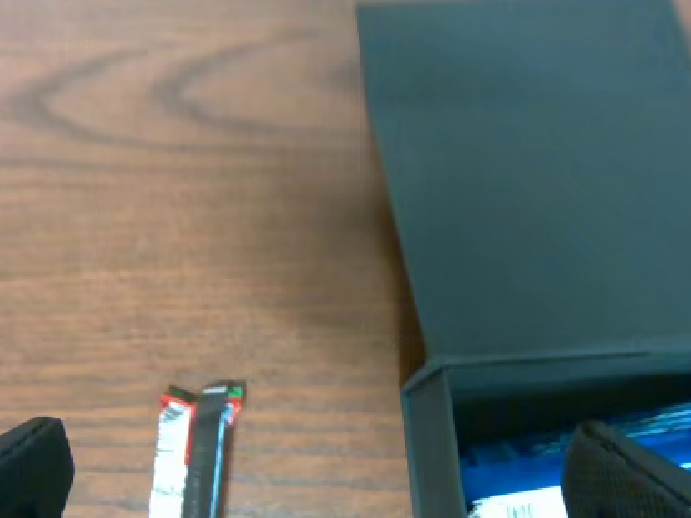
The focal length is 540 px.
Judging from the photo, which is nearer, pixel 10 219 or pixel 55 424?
pixel 55 424

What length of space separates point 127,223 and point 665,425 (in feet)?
0.92

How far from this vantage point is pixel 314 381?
269mm

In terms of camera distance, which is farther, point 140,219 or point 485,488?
point 140,219

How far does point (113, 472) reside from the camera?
9.87 inches

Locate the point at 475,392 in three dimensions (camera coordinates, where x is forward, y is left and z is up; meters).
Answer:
(0.256, -0.061, -0.063)

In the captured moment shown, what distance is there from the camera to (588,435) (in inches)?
3.57

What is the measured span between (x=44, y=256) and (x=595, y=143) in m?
0.31

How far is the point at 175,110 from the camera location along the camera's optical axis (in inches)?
12.44

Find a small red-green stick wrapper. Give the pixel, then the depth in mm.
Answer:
(196, 475), 233 mm

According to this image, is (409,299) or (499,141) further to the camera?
(499,141)

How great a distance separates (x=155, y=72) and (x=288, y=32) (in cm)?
8.6

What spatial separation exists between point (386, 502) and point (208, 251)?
154mm

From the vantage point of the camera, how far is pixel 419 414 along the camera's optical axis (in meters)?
0.24

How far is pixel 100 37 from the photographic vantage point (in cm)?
33.2

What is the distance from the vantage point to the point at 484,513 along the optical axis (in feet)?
0.70

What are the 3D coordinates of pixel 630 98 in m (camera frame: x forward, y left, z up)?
(0.327, -0.167, 0.095)

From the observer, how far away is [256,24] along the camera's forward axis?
339 millimetres
